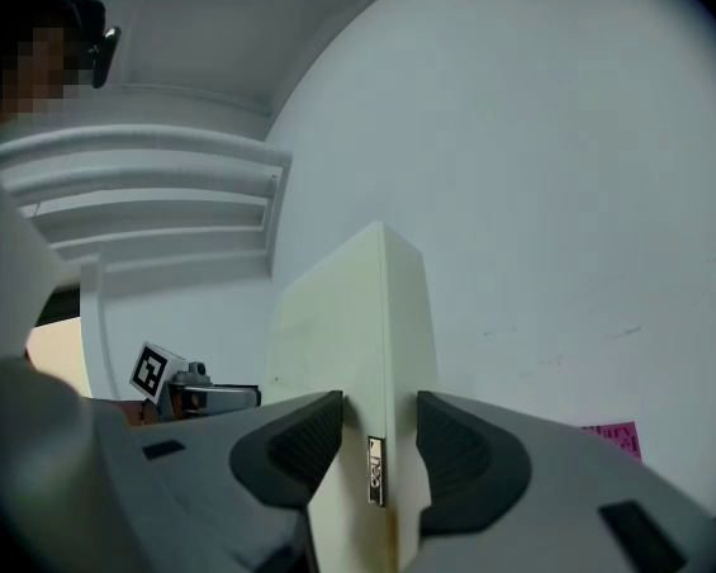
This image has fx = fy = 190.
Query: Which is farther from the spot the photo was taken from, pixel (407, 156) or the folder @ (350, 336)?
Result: Pixel (407, 156), it's more distant.
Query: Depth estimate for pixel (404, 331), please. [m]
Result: About 0.109 m.
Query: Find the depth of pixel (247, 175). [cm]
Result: It's 86.8 cm away.
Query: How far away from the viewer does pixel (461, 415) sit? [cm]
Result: About 6.4 cm from the camera.
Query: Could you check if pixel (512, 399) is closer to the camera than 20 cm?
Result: no
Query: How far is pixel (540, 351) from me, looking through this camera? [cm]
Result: The camera is 26.1 cm from pixel (540, 351).
